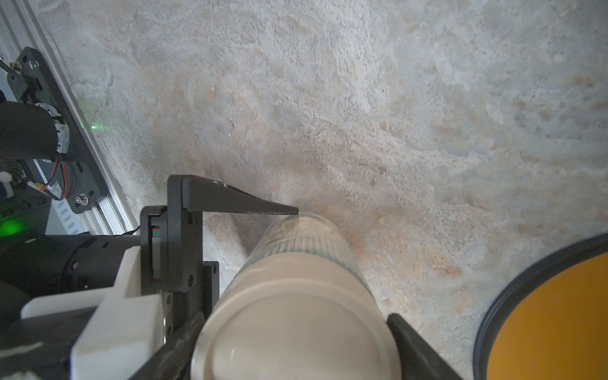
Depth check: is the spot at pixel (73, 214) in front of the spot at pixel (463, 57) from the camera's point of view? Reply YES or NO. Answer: NO.
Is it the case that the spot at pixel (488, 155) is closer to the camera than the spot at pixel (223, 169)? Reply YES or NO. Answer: YES.
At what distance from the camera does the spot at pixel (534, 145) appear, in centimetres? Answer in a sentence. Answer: It's about 16.3cm away.
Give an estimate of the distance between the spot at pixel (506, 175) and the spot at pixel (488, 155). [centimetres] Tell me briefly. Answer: Around 2.0cm.
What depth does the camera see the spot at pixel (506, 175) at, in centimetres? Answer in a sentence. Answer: It's 17.1cm away.
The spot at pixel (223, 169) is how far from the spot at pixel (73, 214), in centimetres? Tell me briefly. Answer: Around 26.8cm.
